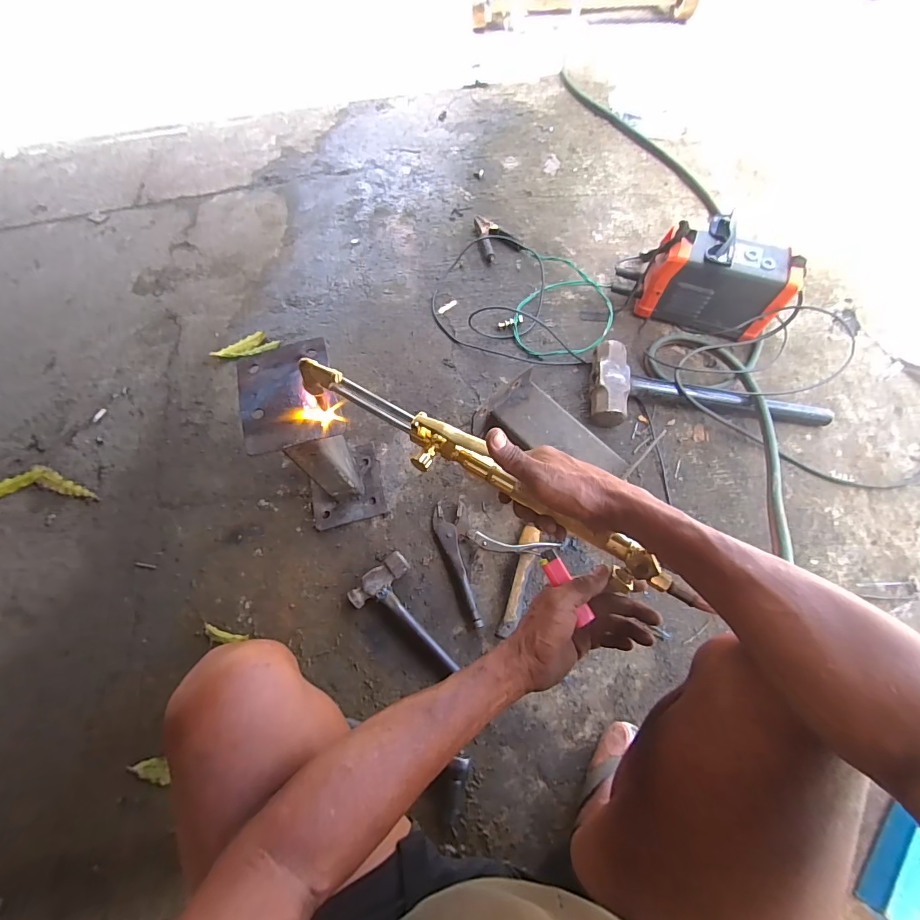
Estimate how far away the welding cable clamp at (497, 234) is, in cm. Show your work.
Edges: (473, 218), (494, 261)
True size ≈ 11.3 cm
Size in the image = √((494 - 473)² + (261 - 218)²) = 48 px
Focal length ≈ 430 px
Distance = focal length × true size / size in the image = 430 × 11.3 / 48 = 101.2 cm
